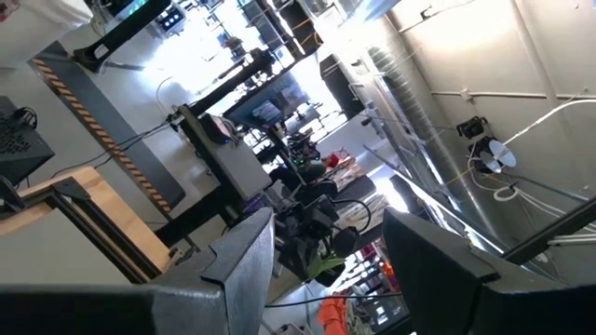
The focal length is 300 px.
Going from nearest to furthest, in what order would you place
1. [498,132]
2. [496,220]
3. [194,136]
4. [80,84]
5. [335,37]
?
[194,136] → [80,84] → [498,132] → [496,220] → [335,37]

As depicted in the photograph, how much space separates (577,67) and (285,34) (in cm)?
356.8

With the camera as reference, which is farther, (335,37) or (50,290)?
(335,37)

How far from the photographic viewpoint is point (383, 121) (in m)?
5.090

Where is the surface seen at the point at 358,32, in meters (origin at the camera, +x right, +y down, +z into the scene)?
(0.786, -1.895, 4.111)

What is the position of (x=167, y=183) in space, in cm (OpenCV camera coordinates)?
(-119.2, 11.8, 269.1)

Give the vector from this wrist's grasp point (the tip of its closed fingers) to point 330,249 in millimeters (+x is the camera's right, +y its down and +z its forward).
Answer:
(48, 136, 482)

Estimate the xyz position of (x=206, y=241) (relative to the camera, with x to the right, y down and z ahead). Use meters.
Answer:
(-0.845, 0.636, 2.703)

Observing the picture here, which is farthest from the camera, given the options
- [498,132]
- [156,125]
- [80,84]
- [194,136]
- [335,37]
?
[335,37]

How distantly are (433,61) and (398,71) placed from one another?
460 millimetres

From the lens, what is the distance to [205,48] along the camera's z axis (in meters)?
4.563

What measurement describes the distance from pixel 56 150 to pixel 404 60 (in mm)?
4014

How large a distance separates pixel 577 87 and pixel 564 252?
2138 millimetres

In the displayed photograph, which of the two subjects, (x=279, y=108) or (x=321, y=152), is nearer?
(x=279, y=108)

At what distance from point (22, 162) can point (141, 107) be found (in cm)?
241.0

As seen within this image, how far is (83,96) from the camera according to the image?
7.753 feet

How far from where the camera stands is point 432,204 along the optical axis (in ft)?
16.008

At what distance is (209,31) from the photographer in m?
4.566

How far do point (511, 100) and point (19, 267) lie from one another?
12.571 feet

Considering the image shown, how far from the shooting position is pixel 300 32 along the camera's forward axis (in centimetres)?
468.1

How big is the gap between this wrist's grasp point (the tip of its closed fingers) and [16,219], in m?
0.641

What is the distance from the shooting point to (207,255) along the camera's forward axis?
0.070 metres

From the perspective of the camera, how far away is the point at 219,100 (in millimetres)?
1239

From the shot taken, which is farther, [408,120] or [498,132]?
[408,120]

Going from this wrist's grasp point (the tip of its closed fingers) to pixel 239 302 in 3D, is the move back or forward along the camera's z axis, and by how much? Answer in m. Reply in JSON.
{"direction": "back", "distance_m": 0.042}

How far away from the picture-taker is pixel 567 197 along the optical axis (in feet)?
10.151

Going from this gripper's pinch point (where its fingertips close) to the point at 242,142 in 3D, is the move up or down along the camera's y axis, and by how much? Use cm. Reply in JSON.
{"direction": "up", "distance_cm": 17.1}
